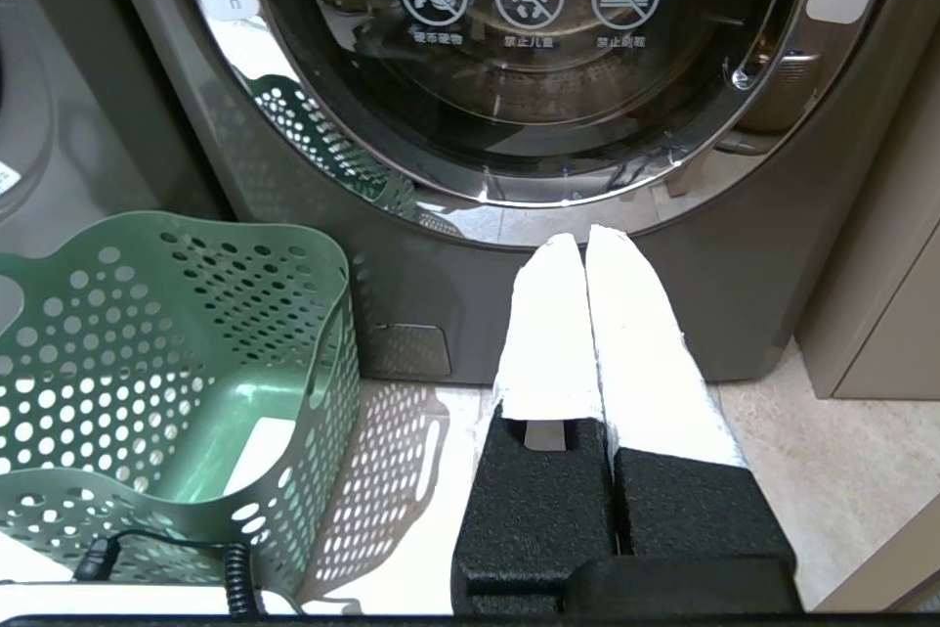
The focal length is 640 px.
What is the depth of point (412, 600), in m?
0.705
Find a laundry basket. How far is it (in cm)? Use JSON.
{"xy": [174, 344], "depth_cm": 78.8}
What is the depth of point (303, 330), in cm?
79.2
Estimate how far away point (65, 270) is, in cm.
65.7
